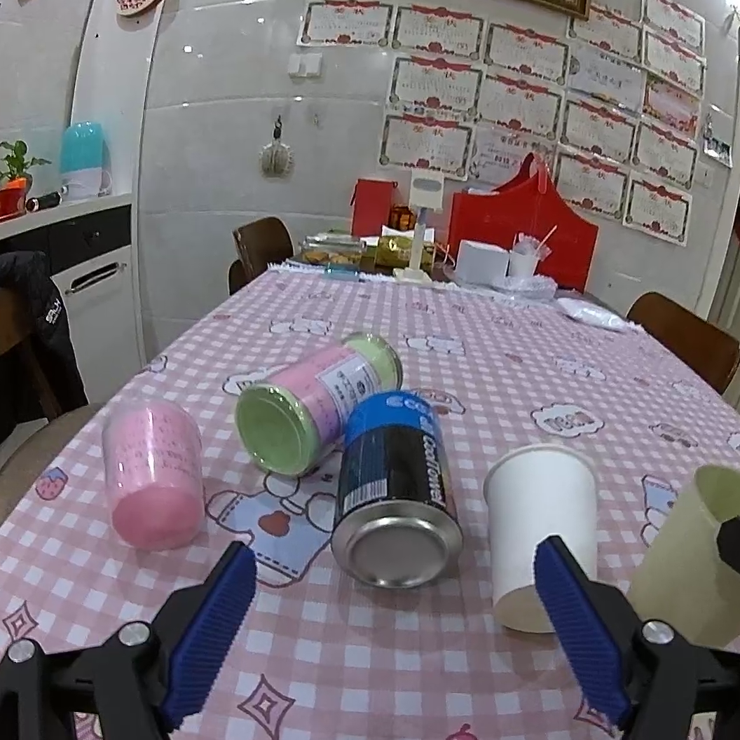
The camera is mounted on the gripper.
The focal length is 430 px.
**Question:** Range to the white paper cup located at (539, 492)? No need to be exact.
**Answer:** Estimated at 221 mm.

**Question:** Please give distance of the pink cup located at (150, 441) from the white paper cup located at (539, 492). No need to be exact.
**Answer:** 216 mm

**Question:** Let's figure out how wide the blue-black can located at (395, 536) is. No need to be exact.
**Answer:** Approximately 59 mm.

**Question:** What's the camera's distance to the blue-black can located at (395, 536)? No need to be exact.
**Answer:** Approximately 199 mm.

